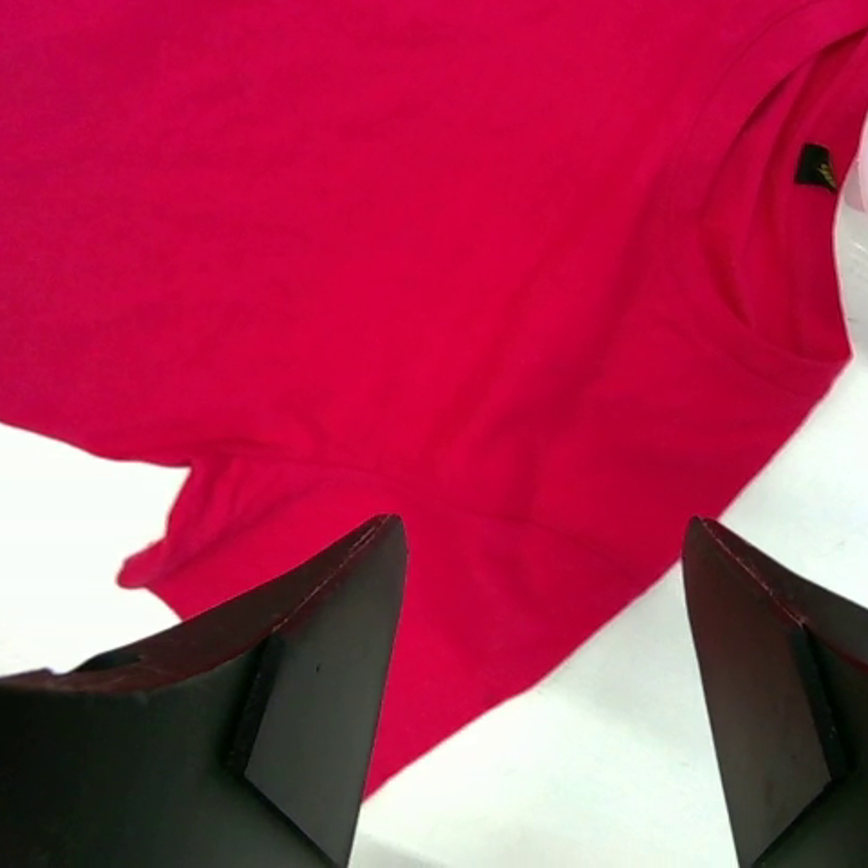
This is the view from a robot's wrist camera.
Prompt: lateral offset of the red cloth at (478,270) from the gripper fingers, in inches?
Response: 1.1 in left

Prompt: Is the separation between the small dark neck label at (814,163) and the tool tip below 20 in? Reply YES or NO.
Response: YES

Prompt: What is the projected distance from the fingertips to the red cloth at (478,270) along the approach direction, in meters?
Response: 0.164 m

